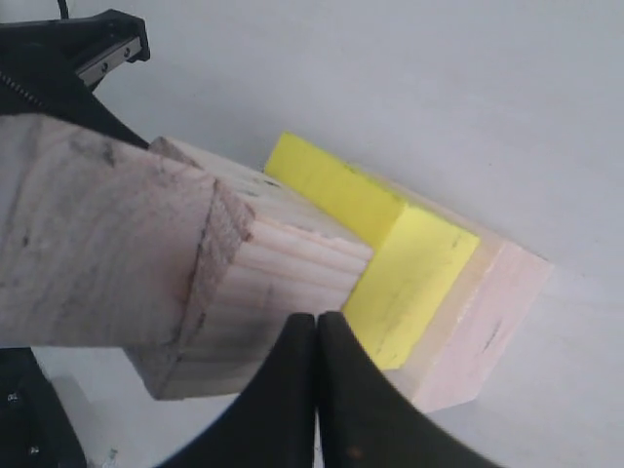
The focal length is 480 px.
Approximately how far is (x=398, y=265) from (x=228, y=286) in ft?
0.201

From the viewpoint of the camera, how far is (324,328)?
106 millimetres

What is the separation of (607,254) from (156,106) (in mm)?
413

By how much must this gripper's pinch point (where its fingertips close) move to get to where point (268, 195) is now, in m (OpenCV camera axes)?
(-0.013, -0.039, 0.012)

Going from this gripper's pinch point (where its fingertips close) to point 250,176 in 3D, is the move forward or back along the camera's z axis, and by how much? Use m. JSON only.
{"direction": "forward", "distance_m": 0.022}

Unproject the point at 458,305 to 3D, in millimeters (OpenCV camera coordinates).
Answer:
(55, 33, 178)

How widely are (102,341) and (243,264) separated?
32 millimetres

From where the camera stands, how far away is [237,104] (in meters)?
0.410

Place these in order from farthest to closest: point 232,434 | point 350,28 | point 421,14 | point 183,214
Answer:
point 350,28 > point 421,14 > point 183,214 > point 232,434

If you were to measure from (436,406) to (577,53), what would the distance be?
0.626 ft

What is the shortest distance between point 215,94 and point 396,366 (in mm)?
320

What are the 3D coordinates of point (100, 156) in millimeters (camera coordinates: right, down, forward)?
(-39, -11, 91)

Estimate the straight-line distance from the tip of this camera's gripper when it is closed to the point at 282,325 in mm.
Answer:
13

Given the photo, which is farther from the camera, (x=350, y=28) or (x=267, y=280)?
(x=350, y=28)

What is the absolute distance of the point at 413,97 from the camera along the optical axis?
305mm

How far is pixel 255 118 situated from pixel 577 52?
231 millimetres

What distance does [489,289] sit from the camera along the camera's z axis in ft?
0.608

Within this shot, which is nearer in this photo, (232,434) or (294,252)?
(232,434)

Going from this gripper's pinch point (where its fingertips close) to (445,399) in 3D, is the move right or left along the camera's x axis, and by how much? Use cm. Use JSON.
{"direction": "right", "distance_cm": 5.8}

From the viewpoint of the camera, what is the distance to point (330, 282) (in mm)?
134

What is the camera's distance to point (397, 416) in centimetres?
7.3

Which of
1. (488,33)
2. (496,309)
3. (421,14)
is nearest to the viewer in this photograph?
(496,309)

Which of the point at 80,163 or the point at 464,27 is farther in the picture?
the point at 464,27

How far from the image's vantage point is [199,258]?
11.3cm

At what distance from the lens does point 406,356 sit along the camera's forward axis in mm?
185

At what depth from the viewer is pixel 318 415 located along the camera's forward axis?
10.5cm

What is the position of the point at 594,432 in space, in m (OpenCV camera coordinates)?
(0.126, 0.096, 0.215)
